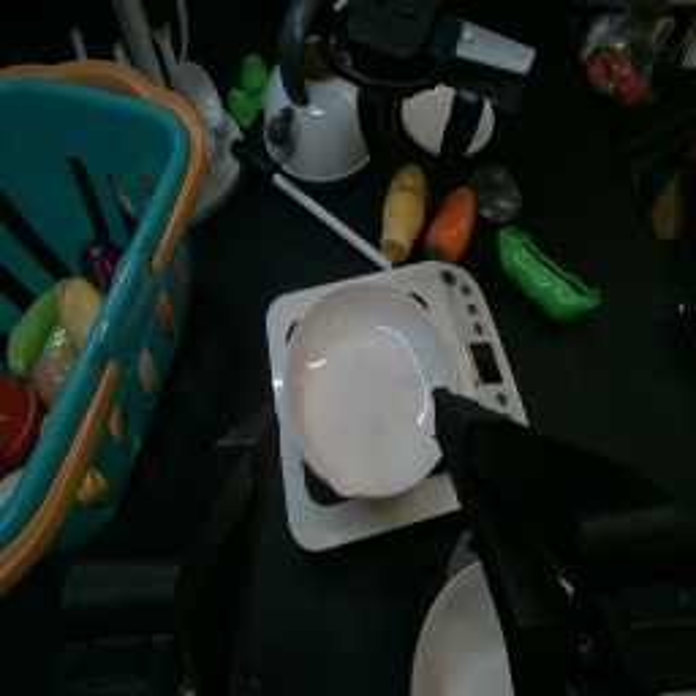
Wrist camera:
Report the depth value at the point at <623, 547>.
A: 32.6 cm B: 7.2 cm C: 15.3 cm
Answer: B
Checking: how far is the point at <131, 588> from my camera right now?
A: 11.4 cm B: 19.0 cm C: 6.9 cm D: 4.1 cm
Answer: C
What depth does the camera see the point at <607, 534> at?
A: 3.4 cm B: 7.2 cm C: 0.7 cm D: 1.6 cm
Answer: B
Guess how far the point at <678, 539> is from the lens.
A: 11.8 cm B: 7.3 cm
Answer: B
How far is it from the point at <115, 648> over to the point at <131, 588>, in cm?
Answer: 0.7 cm
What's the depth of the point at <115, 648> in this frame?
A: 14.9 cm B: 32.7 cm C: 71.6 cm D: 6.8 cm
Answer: D
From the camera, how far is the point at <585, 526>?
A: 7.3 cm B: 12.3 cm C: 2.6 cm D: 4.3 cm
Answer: A
